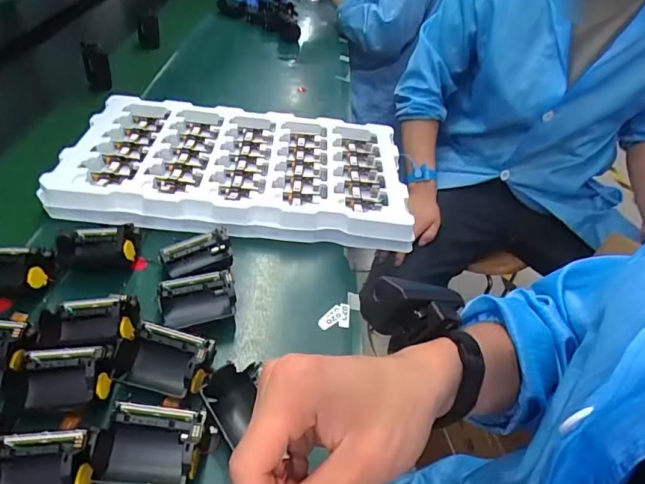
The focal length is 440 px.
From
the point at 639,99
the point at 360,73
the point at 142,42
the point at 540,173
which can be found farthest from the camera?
the point at 360,73

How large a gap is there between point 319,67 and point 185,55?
310 mm

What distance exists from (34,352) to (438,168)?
31.28 inches

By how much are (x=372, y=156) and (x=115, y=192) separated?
341 millimetres

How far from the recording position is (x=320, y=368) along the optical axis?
0.683 feet

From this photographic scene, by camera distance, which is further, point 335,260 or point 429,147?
point 429,147

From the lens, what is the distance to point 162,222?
0.51 m

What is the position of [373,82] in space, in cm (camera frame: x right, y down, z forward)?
(13.3, -41.2, 113.6)

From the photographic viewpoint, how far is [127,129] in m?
0.62

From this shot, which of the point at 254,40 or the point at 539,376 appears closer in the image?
the point at 539,376

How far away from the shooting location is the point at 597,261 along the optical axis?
1.262ft

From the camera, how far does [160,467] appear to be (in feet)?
1.04

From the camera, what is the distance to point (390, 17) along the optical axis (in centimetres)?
93.6

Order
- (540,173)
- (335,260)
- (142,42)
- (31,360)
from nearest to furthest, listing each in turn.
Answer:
(31,360)
(335,260)
(540,173)
(142,42)

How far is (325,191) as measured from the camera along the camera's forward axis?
0.55m

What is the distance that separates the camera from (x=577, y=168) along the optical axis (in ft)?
2.80

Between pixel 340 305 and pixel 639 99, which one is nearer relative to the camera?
pixel 340 305

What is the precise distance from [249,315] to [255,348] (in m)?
0.04

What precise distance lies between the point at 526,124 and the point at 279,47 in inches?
22.12

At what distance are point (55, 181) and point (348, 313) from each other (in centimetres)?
36.1

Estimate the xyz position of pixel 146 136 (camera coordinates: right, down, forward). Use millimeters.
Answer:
(-245, -146, 613)

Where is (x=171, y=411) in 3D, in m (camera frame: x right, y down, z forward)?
(-0.113, 0.127, 0.332)

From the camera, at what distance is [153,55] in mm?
996
